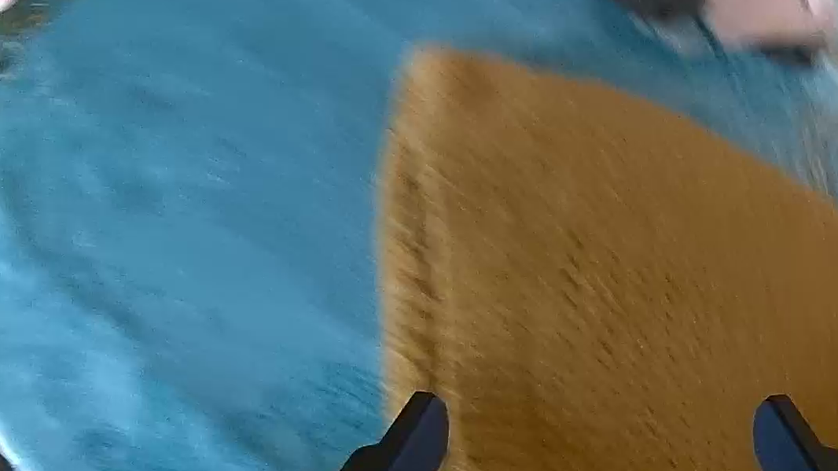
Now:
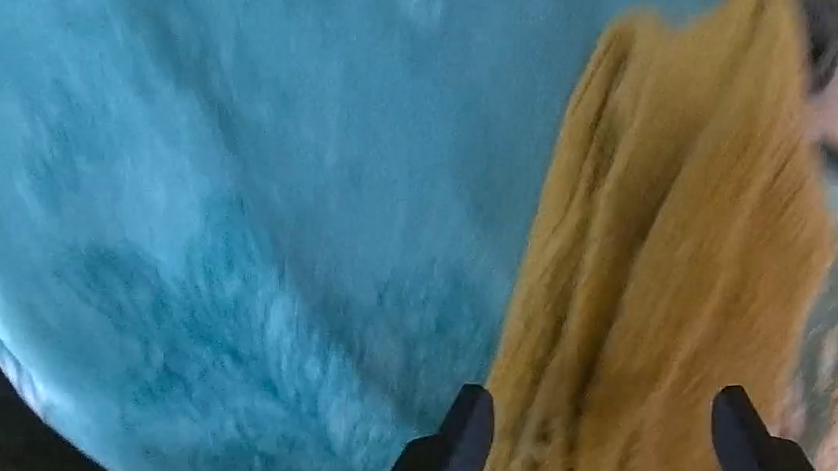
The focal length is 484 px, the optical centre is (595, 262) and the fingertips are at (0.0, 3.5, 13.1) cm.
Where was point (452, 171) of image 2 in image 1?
[295, 283]
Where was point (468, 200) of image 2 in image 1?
[317, 298]
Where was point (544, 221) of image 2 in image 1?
[386, 280]
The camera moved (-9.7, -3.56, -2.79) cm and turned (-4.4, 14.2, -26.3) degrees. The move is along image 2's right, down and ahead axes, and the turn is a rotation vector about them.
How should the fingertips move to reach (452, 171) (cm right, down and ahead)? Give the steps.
Match in image 1: (295, 283)
Lens distortion: too large to triangulate
Depth by eye: about 15.8 cm
Right of the camera: about -4.9 cm
Down from the camera: about -3.1 cm
From the fingertips = (right, down, depth) - fingertips = (-4.9, -3.1, 15.8) - (0.0, 3.5, 13.1) = (-4.9, -6.6, 2.7) cm
Between the fingers? no
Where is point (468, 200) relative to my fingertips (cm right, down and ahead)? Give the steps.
Match in image 1: (317, 298)
Lens distortion: too large to triangulate
Depth by eye: about 16.5 cm
Right of the camera: about -4.5 cm
Down from the camera: about -2.2 cm
From the fingertips = (right, down, depth) - fingertips = (-4.5, -2.2, 16.5) - (0.0, 3.5, 13.1) = (-4.5, -5.7, 3.4) cm
Between the fingers? no
